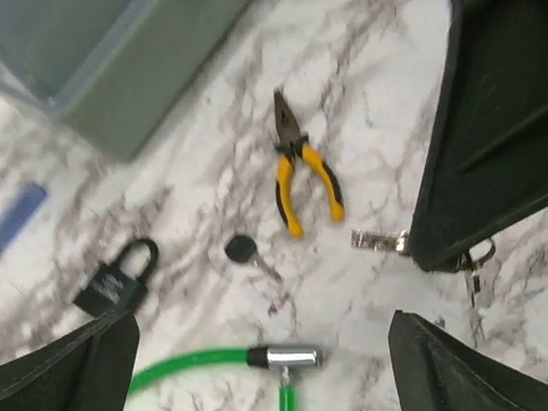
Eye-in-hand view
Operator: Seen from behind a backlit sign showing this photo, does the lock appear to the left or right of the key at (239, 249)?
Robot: right
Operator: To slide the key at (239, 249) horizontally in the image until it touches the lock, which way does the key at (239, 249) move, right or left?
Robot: left
